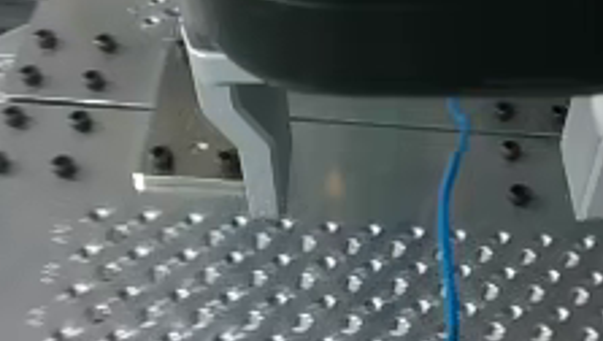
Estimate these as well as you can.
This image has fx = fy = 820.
(1) Is it the case that the spot at pixel column 22, row 120 is closer to the camera than the spot at pixel column 439, row 309? (yes/no)
Solution: no
(2) Is it the case that the spot at pixel column 41, row 112 is closer to the camera than the spot at pixel column 501, row 290? (yes/no)
Solution: no
(3) Does the gap between the lens and the spot at pixel column 144, row 161 exceed 90 centimetres? (yes/no)
Solution: no
(4) Guess how far the spot at pixel column 528, row 179 is from the lens. (in centimeters)
Solution: Its depth is about 39.8 centimetres.
(5) So how far away from us is the spot at pixel column 371, row 236 in this picture? (in centimeters)
Solution: That's 36.8 centimetres.
(6) If you stretched a string from the spot at pixel column 439, row 309 straight to the spot at pixel column 144, row 161, how long would it be? (in centimeters)
Solution: Around 15.0 centimetres.
